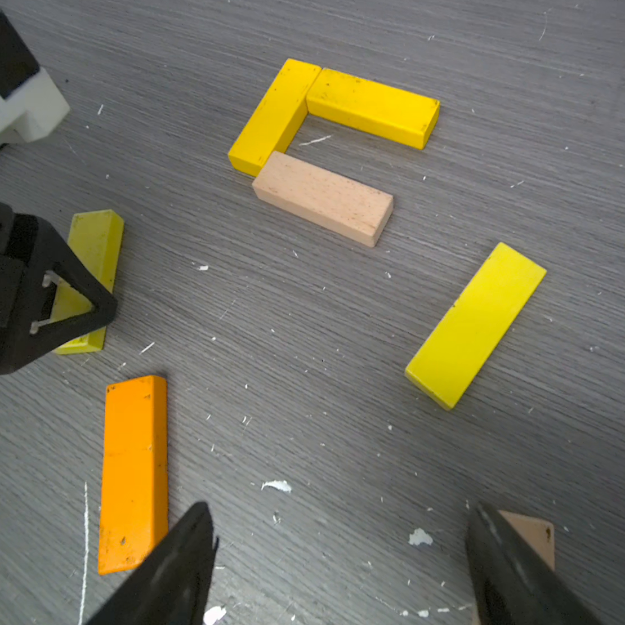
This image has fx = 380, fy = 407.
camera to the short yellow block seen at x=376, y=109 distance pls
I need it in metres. 0.258 metres
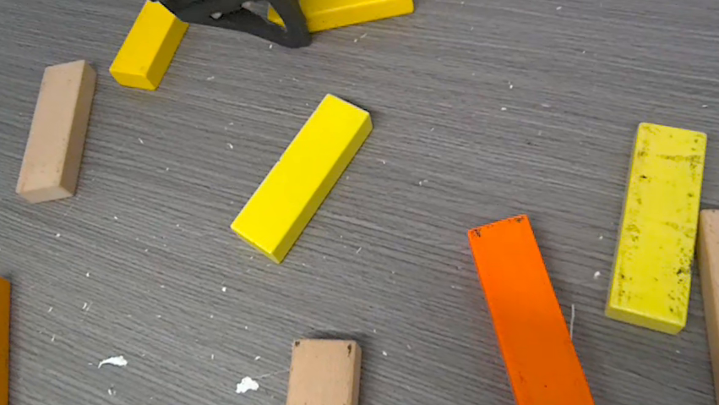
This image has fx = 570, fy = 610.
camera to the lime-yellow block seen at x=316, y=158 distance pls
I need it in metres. 0.301 metres
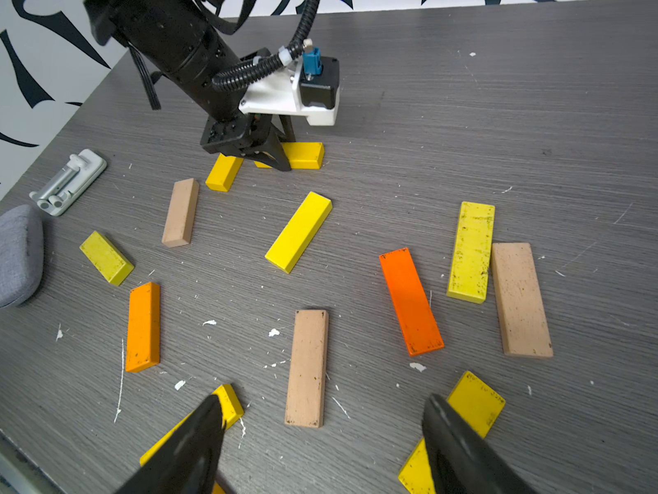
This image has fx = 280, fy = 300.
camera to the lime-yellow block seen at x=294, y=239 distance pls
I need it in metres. 0.297 metres
